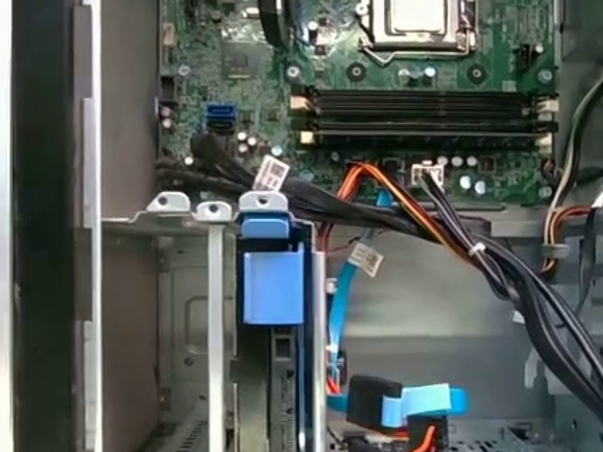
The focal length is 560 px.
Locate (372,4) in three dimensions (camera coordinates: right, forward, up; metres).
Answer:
(0.044, 0.351, 0.136)

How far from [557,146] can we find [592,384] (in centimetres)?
17.4

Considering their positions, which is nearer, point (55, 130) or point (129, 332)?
point (55, 130)

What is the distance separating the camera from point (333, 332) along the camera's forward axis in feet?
0.963

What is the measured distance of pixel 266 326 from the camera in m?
0.208

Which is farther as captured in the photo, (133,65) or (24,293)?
(133,65)

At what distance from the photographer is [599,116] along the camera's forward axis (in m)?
0.350

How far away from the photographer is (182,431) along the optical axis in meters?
0.314

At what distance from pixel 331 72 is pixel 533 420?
0.854 feet

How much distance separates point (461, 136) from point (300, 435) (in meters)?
0.197

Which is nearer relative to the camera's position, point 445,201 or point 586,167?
point 445,201

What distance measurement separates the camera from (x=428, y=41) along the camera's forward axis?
34.8 centimetres

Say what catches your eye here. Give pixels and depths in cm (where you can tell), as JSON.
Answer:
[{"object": "flat blue cable", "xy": [339, 312]}, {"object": "disk", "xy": [271, 278], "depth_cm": 20.6}]

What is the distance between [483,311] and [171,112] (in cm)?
23.4

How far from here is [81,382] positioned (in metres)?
0.193

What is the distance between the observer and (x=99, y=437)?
19.3 cm

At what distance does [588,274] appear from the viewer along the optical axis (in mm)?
274

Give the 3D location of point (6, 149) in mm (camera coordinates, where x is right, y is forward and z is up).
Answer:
(-189, 373, 49)
